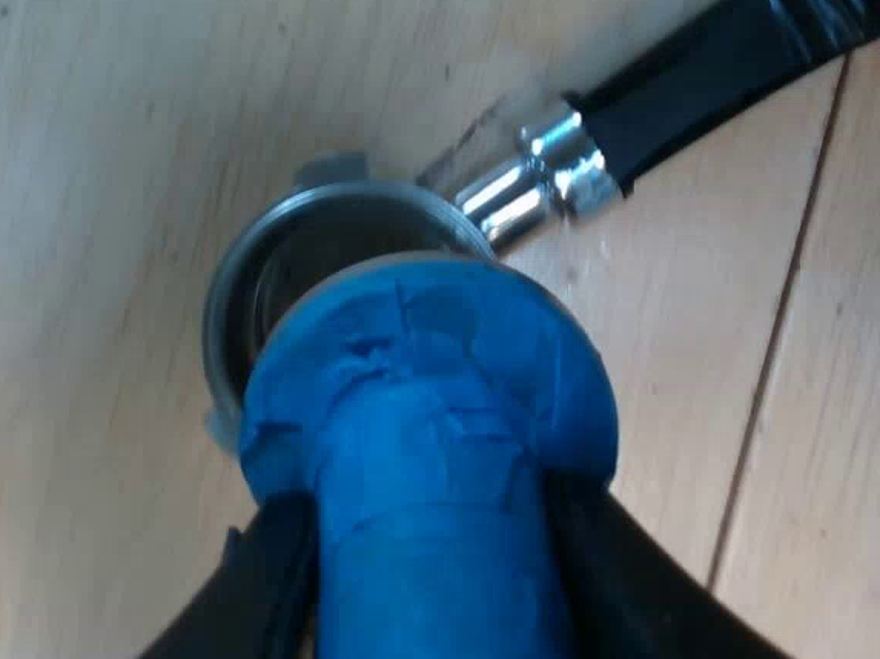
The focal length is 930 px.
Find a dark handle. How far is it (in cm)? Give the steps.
Position in the image: (793, 17)
Edges: (708, 11), (762, 98)
Apparent span = sqrt((762 - 708)^2 + (98 - 11)^2) = 102 px
Actual span: about 2.0 cm
Depth = focal length * actual span / apparent span = 930 * 2.0 / 102 = 18.2 cm
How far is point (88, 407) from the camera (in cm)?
21.2
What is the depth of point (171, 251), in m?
0.21
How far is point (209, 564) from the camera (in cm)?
21.9
